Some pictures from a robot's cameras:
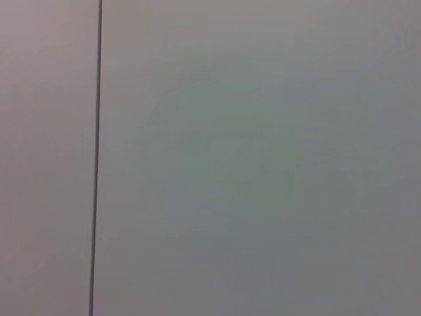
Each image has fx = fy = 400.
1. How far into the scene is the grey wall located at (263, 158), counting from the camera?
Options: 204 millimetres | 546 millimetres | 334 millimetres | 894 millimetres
334 millimetres
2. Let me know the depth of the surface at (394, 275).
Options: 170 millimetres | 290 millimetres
290 millimetres
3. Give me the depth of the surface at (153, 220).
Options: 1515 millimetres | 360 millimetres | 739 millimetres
360 millimetres
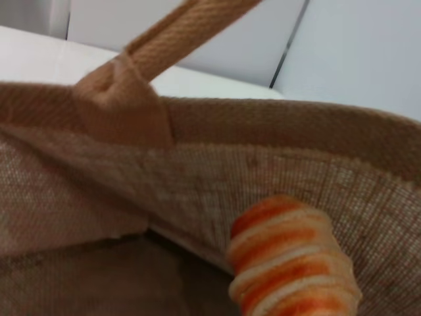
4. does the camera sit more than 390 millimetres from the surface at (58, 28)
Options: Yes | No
Yes
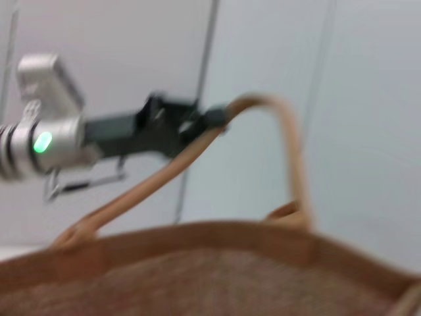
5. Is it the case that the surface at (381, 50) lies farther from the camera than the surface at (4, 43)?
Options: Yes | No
No
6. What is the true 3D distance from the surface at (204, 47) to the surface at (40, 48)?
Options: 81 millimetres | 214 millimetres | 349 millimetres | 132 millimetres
349 millimetres
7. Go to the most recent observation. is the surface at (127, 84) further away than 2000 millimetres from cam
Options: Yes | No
No
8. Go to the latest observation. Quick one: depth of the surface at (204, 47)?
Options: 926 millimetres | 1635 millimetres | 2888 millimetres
926 millimetres
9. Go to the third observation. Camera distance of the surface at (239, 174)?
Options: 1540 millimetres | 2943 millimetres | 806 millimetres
806 millimetres
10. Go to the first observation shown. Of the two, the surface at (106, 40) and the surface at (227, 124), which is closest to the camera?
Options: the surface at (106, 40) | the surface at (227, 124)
the surface at (227, 124)
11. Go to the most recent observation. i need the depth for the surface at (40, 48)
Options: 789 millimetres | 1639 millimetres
789 millimetres
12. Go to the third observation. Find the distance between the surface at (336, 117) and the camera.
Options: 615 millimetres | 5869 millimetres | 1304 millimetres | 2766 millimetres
615 millimetres
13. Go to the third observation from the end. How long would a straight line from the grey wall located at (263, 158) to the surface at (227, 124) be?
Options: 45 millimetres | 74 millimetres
45 millimetres
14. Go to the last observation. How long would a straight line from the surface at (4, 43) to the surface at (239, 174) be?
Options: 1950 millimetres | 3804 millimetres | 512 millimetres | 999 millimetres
512 millimetres
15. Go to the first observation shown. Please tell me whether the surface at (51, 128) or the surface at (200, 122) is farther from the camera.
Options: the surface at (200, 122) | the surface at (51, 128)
the surface at (51, 128)
